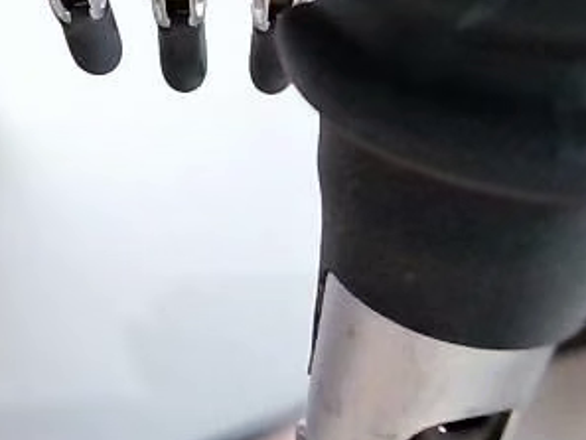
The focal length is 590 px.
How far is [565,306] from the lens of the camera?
0.076 m

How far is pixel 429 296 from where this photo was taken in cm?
7.4

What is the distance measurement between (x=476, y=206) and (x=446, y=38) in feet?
0.060

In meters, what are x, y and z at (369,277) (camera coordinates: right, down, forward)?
(0.010, 0.007, 0.077)

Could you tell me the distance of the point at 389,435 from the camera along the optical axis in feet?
0.304

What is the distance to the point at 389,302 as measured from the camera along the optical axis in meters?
0.077

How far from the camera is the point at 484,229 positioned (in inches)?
2.66

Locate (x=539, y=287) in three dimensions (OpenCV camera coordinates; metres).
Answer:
(0.028, 0.008, 0.071)

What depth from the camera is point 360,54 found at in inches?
2.52

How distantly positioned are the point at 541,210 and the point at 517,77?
0.015 metres

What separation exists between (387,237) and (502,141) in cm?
1.9

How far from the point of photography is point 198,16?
0.529 feet

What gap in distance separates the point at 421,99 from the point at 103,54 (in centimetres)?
13.3

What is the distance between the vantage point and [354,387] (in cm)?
9.1

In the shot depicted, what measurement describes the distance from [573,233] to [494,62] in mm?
22

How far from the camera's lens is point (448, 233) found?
0.069 meters

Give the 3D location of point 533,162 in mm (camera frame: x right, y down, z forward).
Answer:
(23, -5, 60)
